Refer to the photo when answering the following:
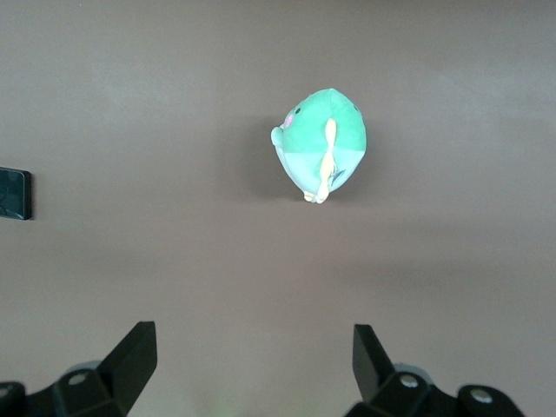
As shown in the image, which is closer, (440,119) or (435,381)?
(440,119)

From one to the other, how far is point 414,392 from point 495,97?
1.923 ft

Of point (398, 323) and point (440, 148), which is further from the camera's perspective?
point (398, 323)

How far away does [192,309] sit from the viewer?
2.025 ft

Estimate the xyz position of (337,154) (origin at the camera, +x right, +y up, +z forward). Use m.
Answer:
(0.065, 0.063, 0.383)

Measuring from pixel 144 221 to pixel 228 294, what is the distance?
19.8cm

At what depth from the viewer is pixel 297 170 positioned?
0.412 m

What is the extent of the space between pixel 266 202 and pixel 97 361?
0.432 metres

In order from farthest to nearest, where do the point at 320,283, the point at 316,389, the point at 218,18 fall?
the point at 316,389, the point at 320,283, the point at 218,18

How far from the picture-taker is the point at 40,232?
593 mm

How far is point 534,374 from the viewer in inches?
24.72

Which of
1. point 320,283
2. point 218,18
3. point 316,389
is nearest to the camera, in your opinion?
point 218,18

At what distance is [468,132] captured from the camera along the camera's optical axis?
0.549 metres

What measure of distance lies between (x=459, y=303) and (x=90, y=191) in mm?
683

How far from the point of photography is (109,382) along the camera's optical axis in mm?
113

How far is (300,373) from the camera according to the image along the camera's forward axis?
639 millimetres

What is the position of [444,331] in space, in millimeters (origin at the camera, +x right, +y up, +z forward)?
(303, -225, 616)

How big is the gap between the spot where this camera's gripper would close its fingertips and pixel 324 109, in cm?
28.7

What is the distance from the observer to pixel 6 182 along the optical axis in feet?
1.847

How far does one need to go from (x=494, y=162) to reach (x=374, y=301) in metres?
0.314

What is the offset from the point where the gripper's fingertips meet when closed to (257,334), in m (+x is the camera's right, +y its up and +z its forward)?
(-0.031, -0.171, 0.461)

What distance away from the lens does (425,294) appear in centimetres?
60.4

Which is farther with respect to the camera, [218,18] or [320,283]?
[320,283]

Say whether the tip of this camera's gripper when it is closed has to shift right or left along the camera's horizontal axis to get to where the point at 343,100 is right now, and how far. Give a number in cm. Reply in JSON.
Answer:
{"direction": "right", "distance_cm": 8.4}

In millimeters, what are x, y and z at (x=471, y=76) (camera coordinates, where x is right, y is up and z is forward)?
(306, 213, 533)

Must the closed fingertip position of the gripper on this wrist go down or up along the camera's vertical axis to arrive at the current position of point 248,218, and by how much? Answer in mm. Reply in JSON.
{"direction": "up", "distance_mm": 45}

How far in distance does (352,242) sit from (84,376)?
0.504 metres
